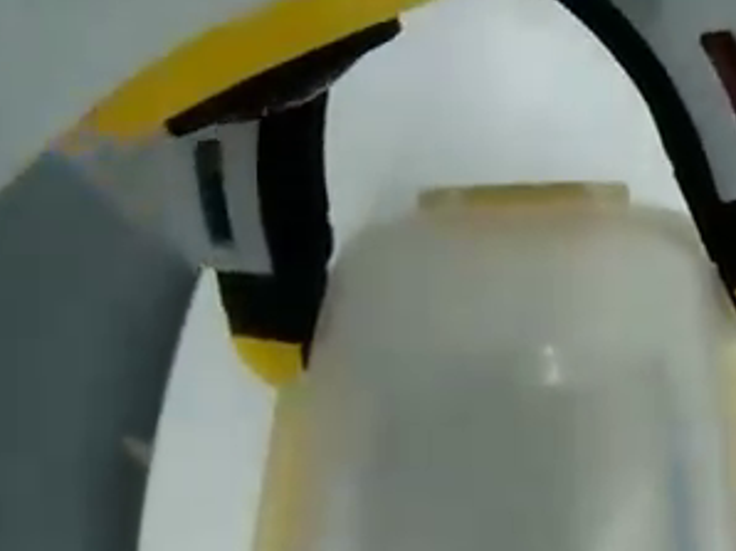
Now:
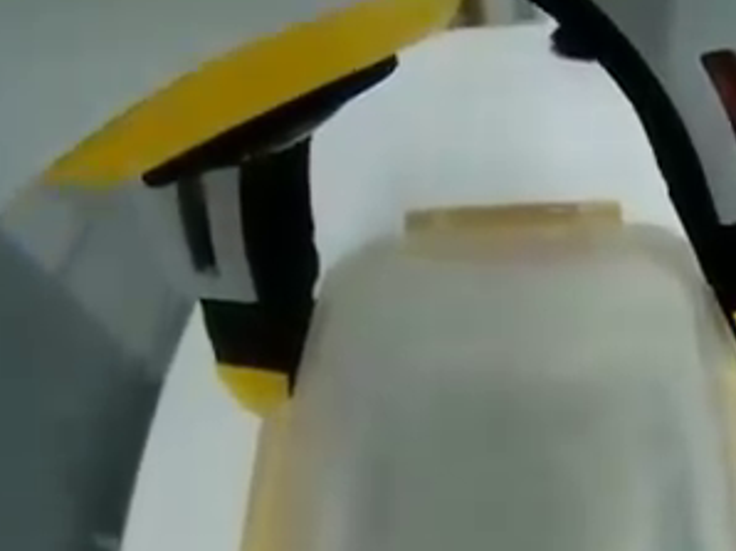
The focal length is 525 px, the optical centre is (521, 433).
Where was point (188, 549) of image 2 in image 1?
hidden
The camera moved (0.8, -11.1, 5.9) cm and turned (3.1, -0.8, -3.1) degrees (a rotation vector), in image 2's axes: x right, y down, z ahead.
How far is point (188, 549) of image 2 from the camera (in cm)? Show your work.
Match in image 1: hidden, so can't triangulate
Estimated depth ≈ 17.5 cm
